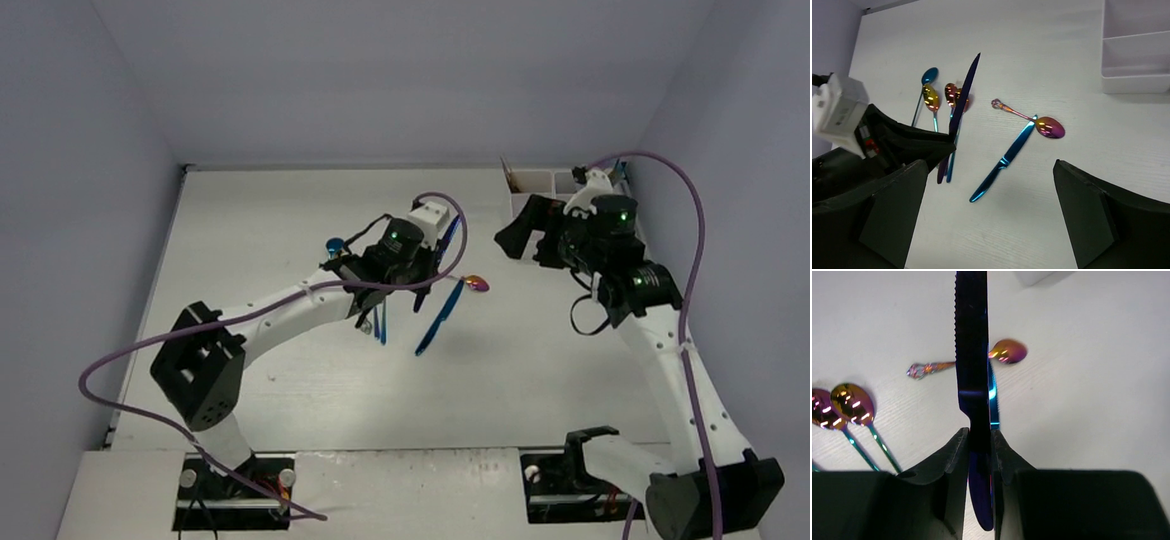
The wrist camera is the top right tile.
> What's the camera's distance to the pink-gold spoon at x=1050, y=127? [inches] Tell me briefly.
Along the camera's viewing axis, the pink-gold spoon at x=1050, y=127 is 15.3 inches out.
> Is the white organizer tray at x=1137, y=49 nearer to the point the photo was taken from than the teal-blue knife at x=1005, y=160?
Yep
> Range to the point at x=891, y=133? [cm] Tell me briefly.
The depth of the point at x=891, y=133 is 24.0 centimetres.
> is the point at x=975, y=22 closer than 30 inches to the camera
Yep
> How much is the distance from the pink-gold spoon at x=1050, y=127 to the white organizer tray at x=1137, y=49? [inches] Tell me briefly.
From the pink-gold spoon at x=1050, y=127 to the white organizer tray at x=1137, y=49 it is 6.6 inches.
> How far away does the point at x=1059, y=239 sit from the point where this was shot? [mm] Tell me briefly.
The point at x=1059, y=239 lies at roughly 361 millimetres from the camera.
